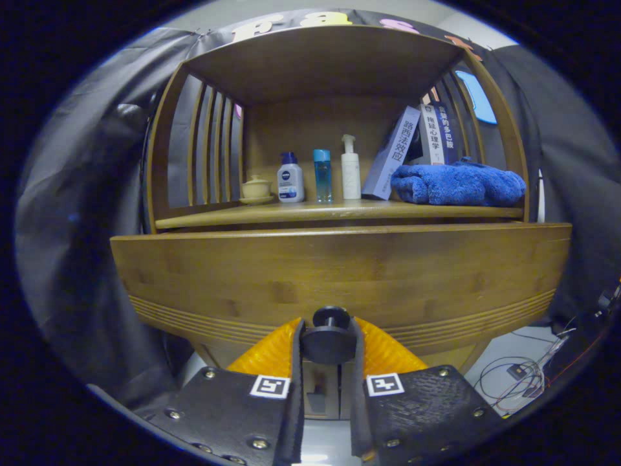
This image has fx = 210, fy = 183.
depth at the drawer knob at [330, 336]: 0.12 m
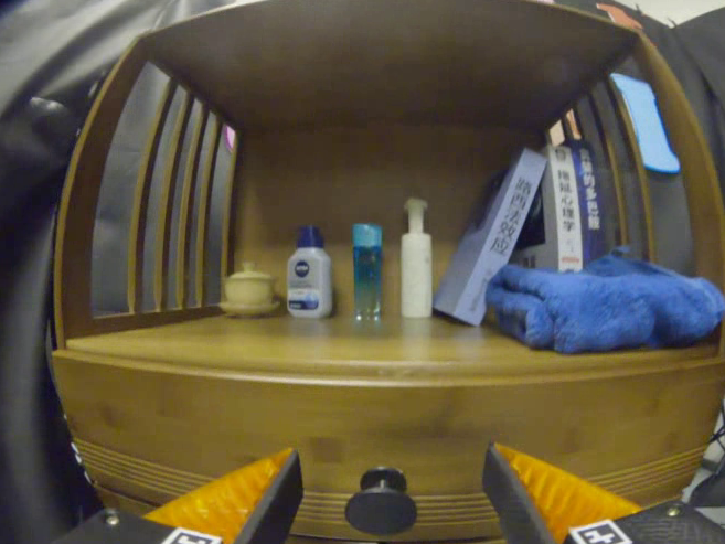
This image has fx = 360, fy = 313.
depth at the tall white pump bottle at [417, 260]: 0.50 m
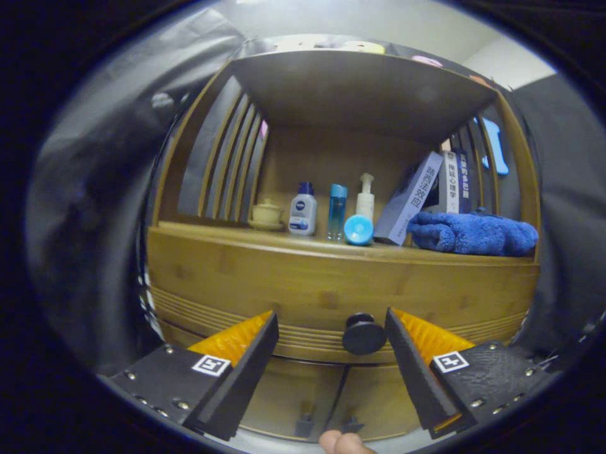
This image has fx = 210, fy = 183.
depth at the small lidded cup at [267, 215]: 0.48 m
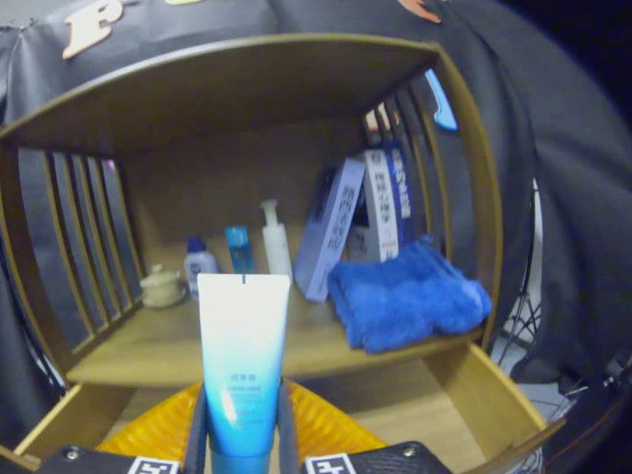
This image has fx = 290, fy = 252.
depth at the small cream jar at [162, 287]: 0.48 m
